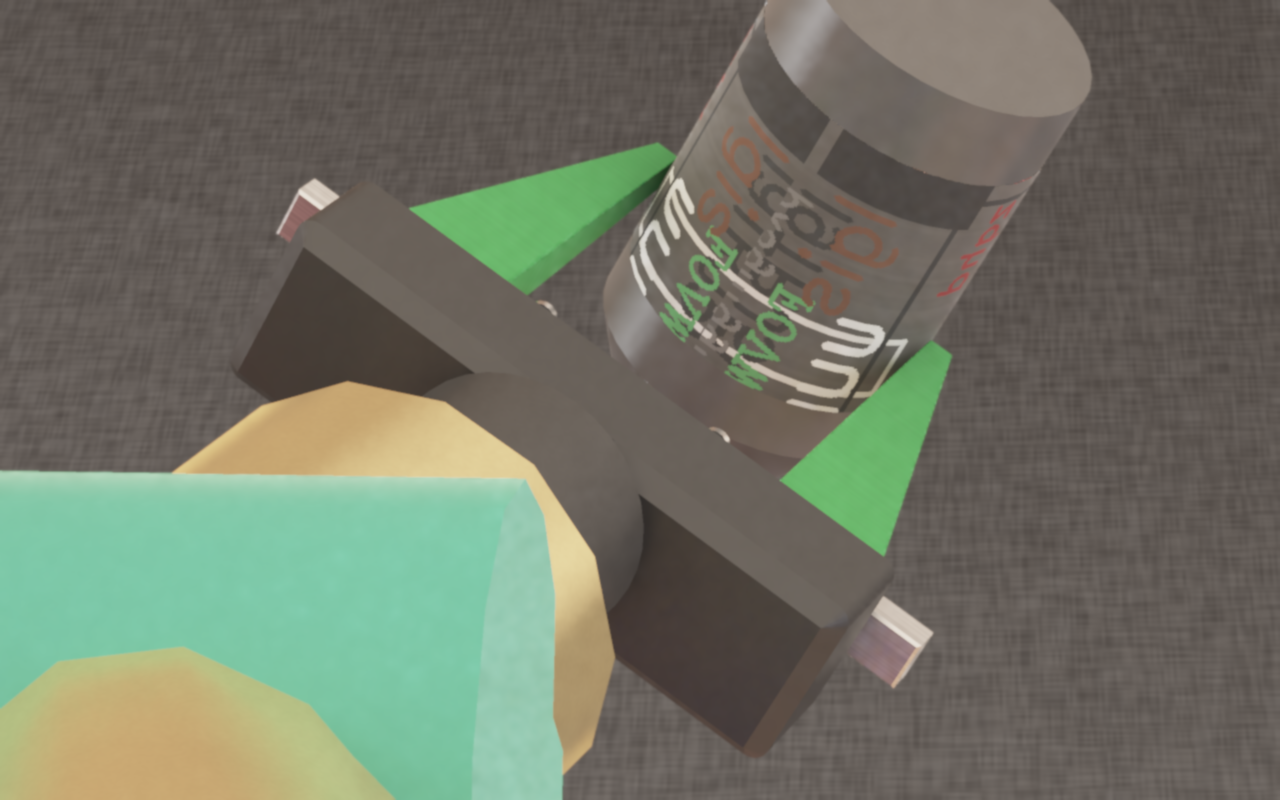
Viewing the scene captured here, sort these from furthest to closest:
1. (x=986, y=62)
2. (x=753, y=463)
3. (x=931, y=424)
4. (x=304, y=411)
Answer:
1. (x=931, y=424)
2. (x=986, y=62)
3. (x=753, y=463)
4. (x=304, y=411)

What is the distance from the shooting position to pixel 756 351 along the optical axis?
779 millimetres

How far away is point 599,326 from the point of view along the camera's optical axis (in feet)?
9.644

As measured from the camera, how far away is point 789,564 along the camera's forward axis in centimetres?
69.9

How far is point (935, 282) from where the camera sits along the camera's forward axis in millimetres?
776

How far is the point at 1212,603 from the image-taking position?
2675 millimetres

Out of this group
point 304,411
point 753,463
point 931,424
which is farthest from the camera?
point 931,424

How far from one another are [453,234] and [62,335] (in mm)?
2244

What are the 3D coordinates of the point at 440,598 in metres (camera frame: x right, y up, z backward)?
(-0.025, -0.025, -0.580)

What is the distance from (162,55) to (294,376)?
100.32 inches

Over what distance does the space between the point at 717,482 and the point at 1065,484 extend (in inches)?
82.03

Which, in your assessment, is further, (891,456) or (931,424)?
(931,424)

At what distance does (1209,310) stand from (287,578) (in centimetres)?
236.8

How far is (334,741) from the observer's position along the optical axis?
0.569 meters

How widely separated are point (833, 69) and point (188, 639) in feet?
0.696

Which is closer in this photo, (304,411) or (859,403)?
(304,411)

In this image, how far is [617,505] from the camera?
69.2cm

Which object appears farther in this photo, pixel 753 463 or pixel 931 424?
pixel 931 424

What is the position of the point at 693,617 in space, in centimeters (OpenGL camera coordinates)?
(0.8, -3.3, -70.6)

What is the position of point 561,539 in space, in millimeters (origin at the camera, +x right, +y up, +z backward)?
(-11, -20, -653)

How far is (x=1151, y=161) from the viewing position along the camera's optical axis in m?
3.062

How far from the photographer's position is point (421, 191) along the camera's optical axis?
3080 millimetres

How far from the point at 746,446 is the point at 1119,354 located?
2.112m
